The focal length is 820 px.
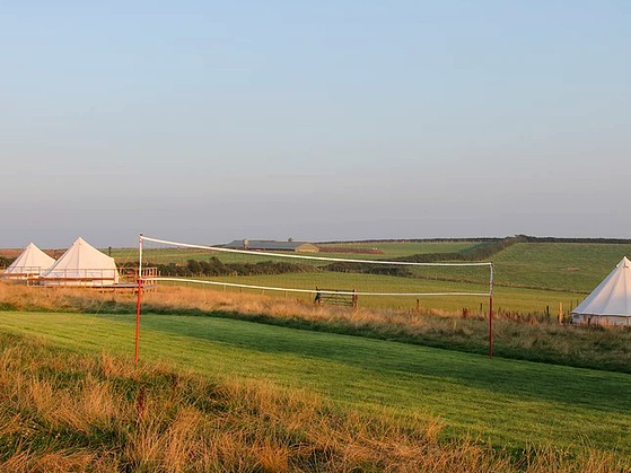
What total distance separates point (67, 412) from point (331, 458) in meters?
2.68

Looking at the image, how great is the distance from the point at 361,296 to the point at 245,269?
1746cm

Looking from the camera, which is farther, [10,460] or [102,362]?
[102,362]

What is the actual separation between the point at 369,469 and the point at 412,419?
2.04 metres

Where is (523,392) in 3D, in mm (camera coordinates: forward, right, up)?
(11049, 2833, -2126)

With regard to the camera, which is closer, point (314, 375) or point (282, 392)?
point (282, 392)

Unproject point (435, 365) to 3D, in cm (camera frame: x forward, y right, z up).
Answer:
(1414, 208, -224)

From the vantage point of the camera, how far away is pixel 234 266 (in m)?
60.9

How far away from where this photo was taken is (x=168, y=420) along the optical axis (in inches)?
293

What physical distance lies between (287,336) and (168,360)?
6335 mm

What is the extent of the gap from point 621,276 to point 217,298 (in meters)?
16.2

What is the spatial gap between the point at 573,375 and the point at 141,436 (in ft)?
30.9

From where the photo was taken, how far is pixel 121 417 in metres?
7.49

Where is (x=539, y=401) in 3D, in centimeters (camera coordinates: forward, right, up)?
(1019, 281, -208)

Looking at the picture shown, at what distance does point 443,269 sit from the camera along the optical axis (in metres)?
68.3

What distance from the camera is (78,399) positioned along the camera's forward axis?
8108mm

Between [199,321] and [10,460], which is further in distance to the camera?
[199,321]

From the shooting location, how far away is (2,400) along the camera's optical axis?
811 cm

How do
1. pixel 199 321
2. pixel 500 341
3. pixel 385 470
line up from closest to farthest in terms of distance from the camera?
pixel 385 470 → pixel 500 341 → pixel 199 321

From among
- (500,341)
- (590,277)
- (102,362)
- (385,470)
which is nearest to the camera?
(385,470)

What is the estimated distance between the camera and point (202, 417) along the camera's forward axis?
767 cm

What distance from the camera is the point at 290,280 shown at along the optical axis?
5471 cm

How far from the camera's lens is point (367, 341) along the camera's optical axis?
1905 cm
